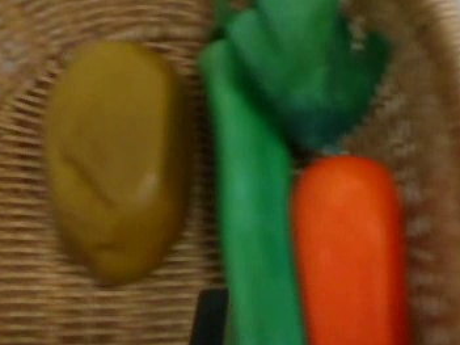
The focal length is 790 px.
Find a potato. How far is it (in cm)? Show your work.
Pixel: (117, 118)
Edges: (118, 42), (118, 282)
Apparent span = 282 - 42 = 240 px
Real span ≈ 9.3 cm
Distance from the camera = focal length × real span / apparent span = 790 × 9.3 / 240 = 30.6 cm
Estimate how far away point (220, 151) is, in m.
0.300
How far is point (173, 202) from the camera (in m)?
0.298
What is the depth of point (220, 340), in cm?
15.1
